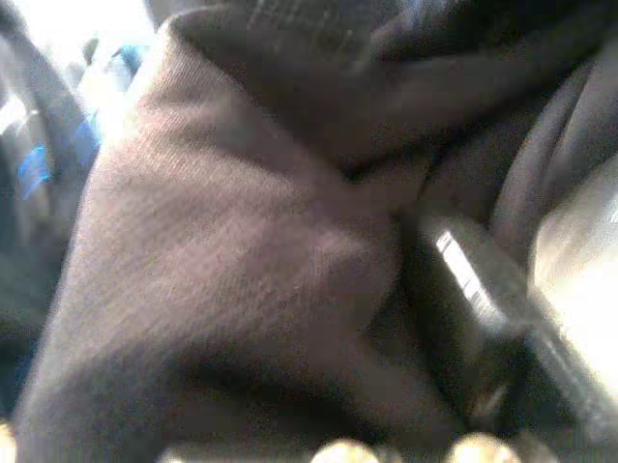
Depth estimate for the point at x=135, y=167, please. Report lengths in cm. 6.0 centimetres.
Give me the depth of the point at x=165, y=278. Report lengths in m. 0.053 metres.
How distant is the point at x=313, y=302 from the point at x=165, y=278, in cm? 2.1 centimetres.
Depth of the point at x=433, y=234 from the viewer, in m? 0.064 metres.
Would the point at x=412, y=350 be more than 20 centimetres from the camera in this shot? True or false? False.
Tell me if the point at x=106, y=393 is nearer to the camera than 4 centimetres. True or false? False.
